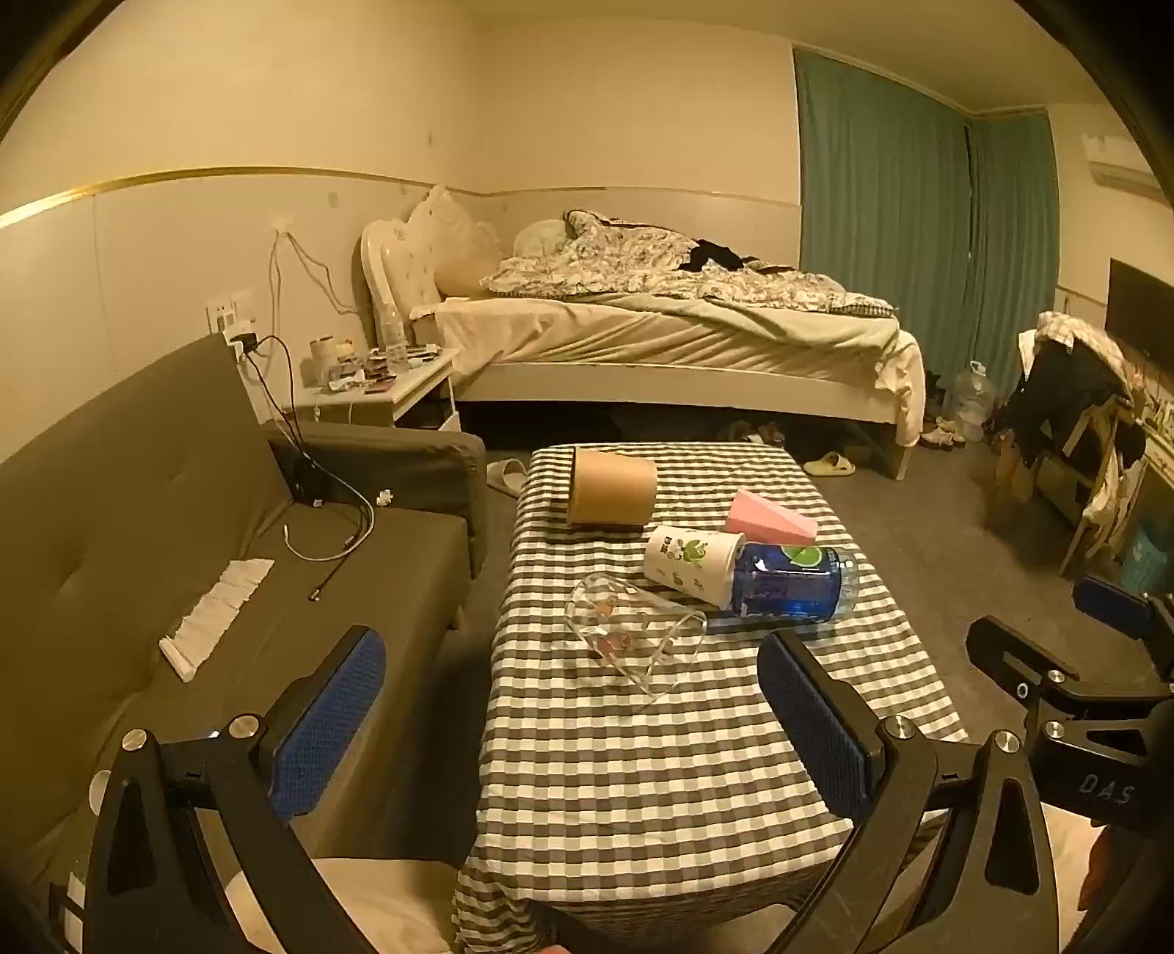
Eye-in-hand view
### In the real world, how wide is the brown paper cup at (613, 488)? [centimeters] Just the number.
9.0

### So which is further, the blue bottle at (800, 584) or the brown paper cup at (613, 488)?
brown paper cup

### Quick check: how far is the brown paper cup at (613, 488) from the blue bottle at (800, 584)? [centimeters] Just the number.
20.9

